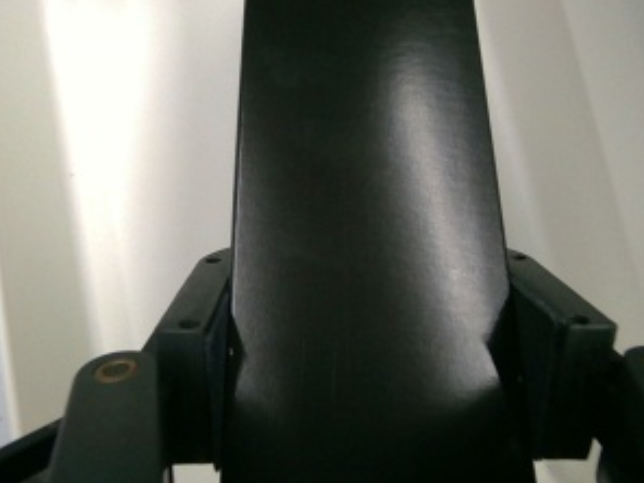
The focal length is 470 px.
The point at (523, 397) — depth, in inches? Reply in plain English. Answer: The point at (523, 397) is at a depth of 2.7 in.
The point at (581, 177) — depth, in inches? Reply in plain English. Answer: The point at (581, 177) is at a depth of 6.8 in.
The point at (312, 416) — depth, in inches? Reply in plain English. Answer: The point at (312, 416) is at a depth of 2.6 in.
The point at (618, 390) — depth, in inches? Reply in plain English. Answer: The point at (618, 390) is at a depth of 2.4 in.
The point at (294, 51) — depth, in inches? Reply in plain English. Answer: The point at (294, 51) is at a depth of 3.3 in.
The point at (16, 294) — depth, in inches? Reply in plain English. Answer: The point at (16, 294) is at a depth of 5.7 in.
